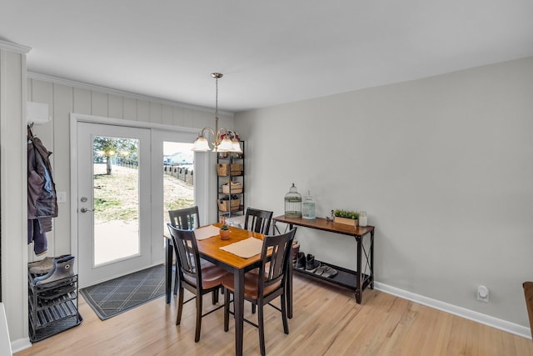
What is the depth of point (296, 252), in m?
3.551
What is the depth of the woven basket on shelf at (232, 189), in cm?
434.4
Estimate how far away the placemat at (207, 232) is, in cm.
289.5
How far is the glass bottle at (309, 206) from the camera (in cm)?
348.0
